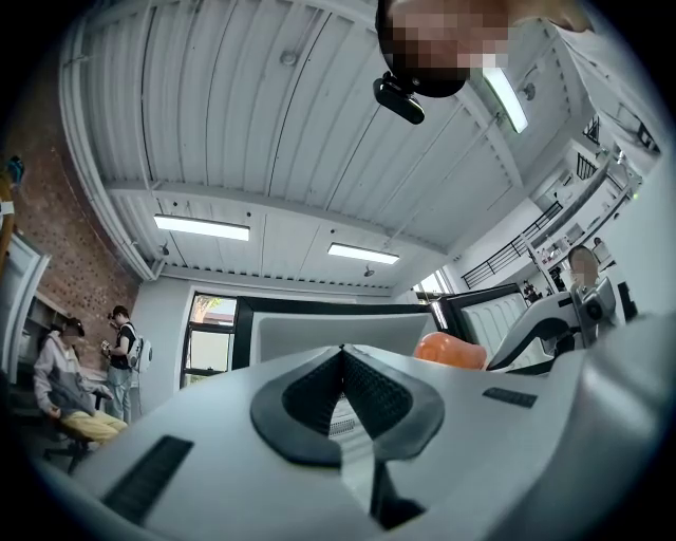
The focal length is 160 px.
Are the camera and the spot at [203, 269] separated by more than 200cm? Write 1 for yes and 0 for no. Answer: 1
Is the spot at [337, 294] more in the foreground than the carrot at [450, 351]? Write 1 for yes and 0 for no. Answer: 0
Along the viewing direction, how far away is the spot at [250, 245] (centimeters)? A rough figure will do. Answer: 227cm.
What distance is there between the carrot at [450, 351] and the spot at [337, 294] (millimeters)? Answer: 3643mm.
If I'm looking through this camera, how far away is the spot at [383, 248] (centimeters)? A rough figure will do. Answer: 279cm.
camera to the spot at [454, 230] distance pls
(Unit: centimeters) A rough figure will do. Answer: 265cm.
